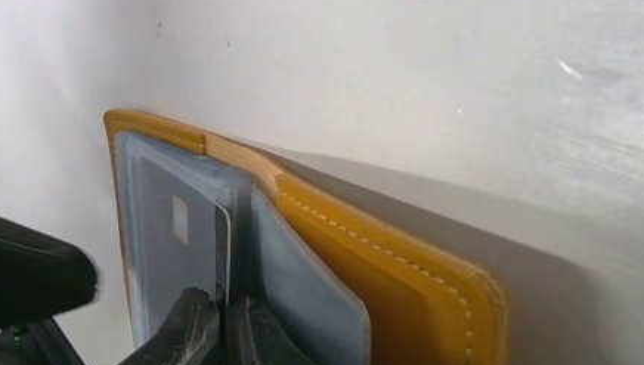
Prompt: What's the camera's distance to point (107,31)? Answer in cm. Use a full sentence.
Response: In this image, the depth of point (107,31) is roughly 20.8 centimeters.

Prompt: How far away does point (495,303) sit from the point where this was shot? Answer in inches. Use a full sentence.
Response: Seen from the camera, point (495,303) lies at a depth of 3.7 inches.

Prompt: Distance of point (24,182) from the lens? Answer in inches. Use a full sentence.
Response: From where the picture was taken, point (24,182) is about 14.4 inches away.

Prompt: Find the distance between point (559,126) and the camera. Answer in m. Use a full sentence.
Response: The depth of point (559,126) is 0.091 meters.

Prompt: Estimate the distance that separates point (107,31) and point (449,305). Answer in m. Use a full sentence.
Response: From point (107,31) to point (449,305) it is 0.159 meters.

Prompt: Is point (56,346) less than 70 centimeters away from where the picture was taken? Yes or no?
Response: Yes

